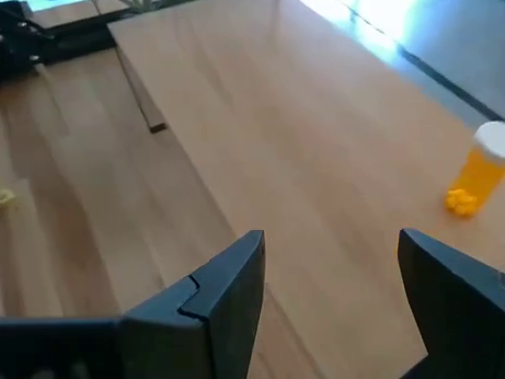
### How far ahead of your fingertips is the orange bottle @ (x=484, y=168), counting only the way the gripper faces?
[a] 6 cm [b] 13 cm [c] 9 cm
c

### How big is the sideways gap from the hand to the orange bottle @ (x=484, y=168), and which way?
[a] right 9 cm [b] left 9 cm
a

